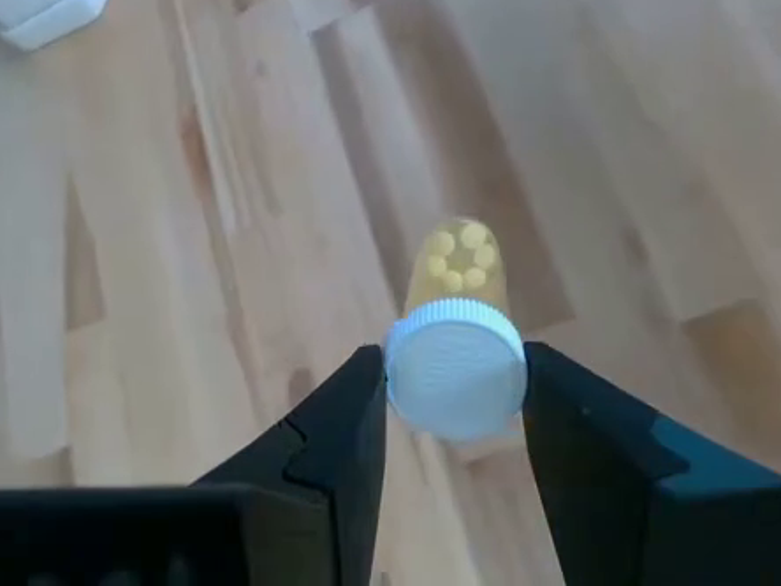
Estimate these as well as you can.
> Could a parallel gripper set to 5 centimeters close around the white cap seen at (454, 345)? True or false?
True.
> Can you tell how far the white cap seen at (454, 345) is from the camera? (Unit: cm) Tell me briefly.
Its depth is about 9.7 centimeters.
